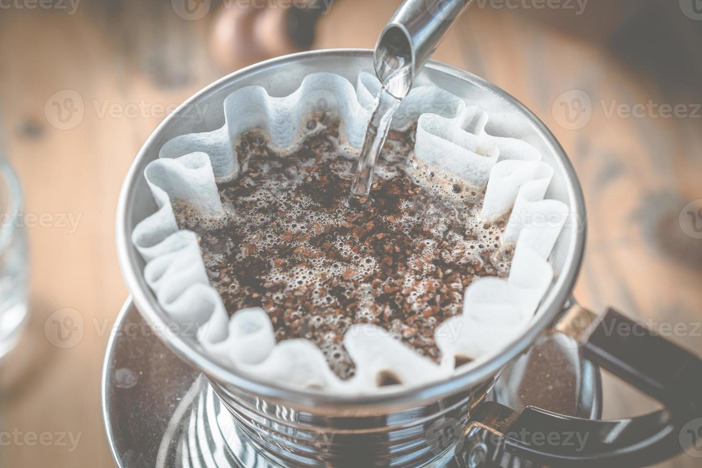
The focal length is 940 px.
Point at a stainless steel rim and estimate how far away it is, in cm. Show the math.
Position in the image: (337, 400)
Opposite edges: (123, 270), (579, 263)
Size in pixels = √((579 − 123)² + (270 − 263)²) = 456 px
True size ≈ 10.7 cm
Distance = focal length × true size ÷ size in pixels = 940 × 10.7 ÷ 456 = 22.1 cm
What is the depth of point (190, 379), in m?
0.307
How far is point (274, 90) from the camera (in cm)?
29.2
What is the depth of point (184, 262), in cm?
24.5
